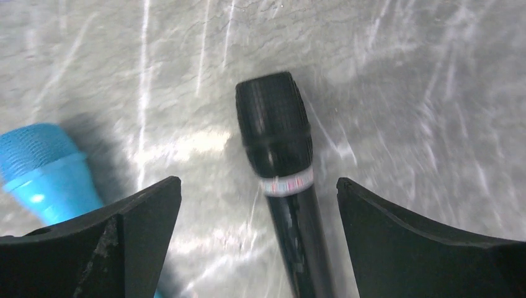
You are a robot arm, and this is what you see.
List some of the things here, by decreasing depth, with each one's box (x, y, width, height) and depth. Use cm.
blue microphone: [0, 124, 103, 101]; 17.9 cm
black microphone: [236, 72, 99, 226]; 15.5 cm

